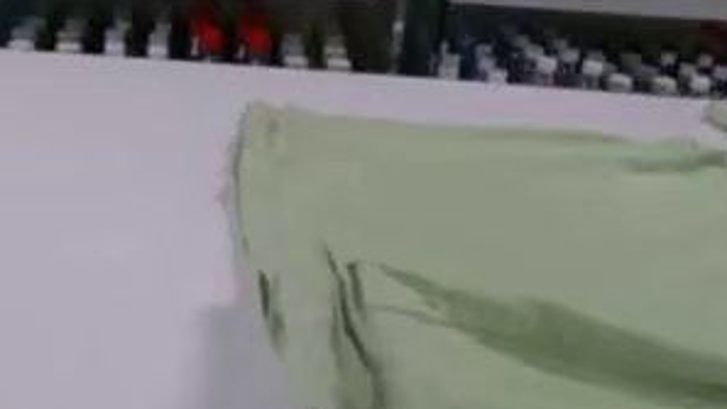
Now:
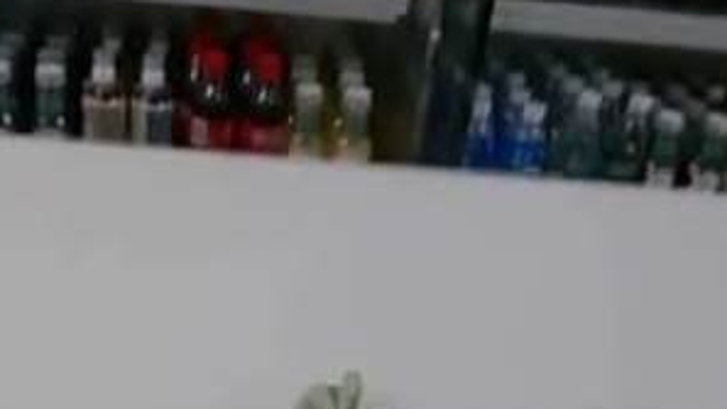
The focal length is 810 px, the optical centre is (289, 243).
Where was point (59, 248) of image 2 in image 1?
[82, 111]
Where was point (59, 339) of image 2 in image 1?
[83, 152]
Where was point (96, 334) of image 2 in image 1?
[106, 150]
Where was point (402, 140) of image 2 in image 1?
hidden
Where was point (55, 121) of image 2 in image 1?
hidden
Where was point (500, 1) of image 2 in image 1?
out of view
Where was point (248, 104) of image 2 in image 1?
hidden
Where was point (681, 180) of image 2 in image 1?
hidden
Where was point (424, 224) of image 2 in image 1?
[338, 102]
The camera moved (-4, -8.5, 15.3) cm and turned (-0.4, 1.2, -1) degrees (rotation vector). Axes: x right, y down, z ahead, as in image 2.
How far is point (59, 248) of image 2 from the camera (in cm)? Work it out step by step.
In image 1: (82, 111)
Lens distortion: small
With the camera's turn undone = (82, 111) rotated by (0.4, -1.2, 1) degrees = (66, 101)
Parallax in y = 101 - 248 = -147 px
Pixels from centre = 101 - 243 = -142 px
Depth = (focal length * move down - pixels from centre * move ahead) / parallax = (810 * (-8.5) - (-142) * 15.3) / (-147) = (-6885 - (-2172.6)) / (-147) = -4712.4 / (-147) = 32.1 cm
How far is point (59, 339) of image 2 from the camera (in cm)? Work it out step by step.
In image 1: (83, 152)
Lens distortion: small
With the camera's turn undone = (83, 152) rotated by (0.4, -1.2, 1) degrees = (66, 142)
Parallax in y = 142 - 339 = -197 px
Pixels from centre = 142 - 243 = -101 px
Depth = (focal length * move down - pixels from centre * move ahead) / parallax = (810 * (-8.5) - (-101) * 15.3) / (-197) = (-6885 - (-1545.3)) / (-197) = -5339.7 / (-197) = 27.1 cm
